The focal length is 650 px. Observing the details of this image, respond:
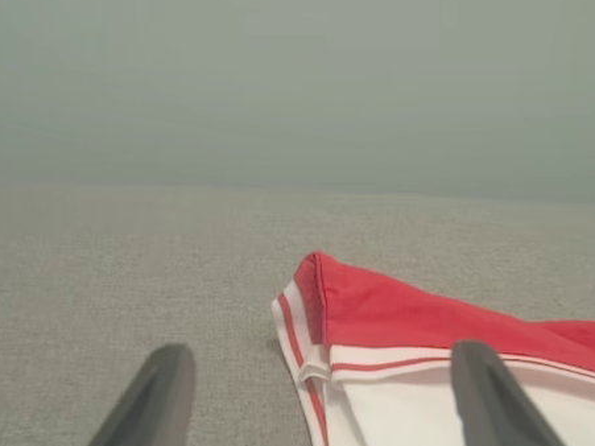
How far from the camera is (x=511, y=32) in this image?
2.447ft

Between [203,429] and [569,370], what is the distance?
0.462ft

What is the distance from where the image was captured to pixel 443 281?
348 mm

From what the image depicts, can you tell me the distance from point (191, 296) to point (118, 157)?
50.1 centimetres

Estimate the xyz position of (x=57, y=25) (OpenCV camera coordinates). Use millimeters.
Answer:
(-247, -203, 718)

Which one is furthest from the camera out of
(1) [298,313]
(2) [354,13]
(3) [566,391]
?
(2) [354,13]

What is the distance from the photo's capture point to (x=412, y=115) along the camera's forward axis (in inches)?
30.68

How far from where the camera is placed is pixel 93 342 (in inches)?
11.07

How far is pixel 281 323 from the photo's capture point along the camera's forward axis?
28.4 centimetres

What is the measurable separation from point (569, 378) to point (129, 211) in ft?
0.93

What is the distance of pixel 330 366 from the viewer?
0.25m

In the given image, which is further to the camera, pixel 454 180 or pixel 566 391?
pixel 454 180

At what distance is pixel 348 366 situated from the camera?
0.24 m

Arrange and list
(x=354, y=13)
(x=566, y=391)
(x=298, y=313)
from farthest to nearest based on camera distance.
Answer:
(x=354, y=13) > (x=298, y=313) > (x=566, y=391)

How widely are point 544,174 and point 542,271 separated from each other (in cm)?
49.1

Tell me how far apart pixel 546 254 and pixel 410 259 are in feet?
0.30

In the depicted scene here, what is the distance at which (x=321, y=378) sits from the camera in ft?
0.83

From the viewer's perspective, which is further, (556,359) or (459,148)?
(459,148)

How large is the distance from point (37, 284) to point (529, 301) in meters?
0.25

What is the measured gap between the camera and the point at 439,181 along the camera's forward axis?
813 mm

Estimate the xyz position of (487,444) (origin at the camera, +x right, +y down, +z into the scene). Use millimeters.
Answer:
(25, 29, 80)

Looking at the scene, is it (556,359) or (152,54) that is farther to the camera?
(152,54)

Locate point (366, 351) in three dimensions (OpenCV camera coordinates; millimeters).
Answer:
(28, 50, 248)
